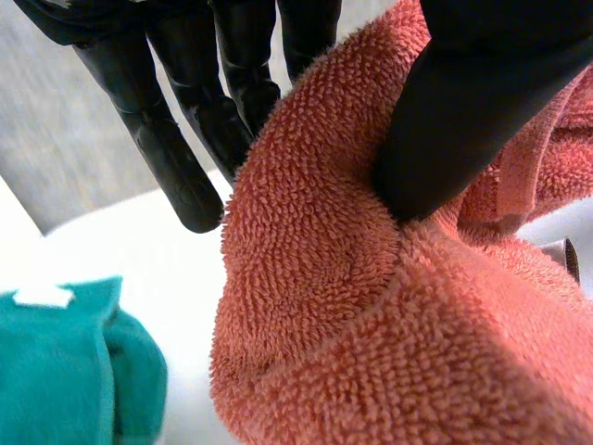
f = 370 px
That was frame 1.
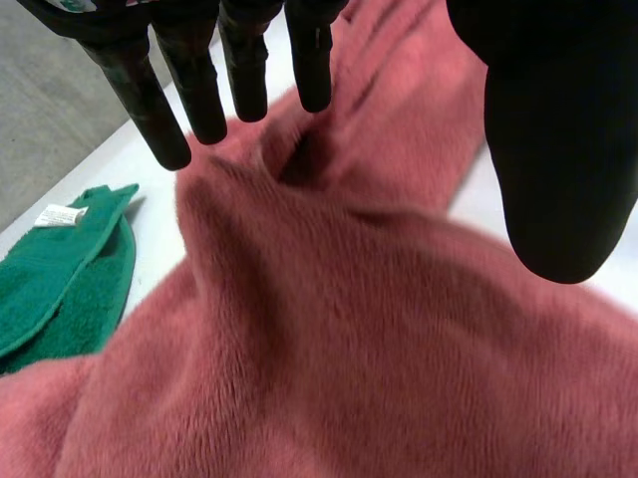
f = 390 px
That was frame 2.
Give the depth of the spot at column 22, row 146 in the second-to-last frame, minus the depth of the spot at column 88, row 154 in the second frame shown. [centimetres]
-14.2 cm
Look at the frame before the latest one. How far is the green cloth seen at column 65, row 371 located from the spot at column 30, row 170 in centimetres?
46.6 cm
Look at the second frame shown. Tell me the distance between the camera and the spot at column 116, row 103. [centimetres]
71.7 cm
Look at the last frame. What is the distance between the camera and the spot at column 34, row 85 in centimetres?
62.7 cm
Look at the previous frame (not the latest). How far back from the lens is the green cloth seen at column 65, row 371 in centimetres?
24.5 cm
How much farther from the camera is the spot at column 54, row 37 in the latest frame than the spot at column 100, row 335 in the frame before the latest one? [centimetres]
34.1 cm
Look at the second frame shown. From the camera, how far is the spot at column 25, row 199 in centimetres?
64.7 cm
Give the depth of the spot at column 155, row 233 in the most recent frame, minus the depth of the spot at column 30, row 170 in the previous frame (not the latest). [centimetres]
-25.2 cm
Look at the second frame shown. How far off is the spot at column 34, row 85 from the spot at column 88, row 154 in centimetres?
12.9 cm
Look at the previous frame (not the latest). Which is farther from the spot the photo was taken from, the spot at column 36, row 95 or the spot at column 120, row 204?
The spot at column 120, row 204
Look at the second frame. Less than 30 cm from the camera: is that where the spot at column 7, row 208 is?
No
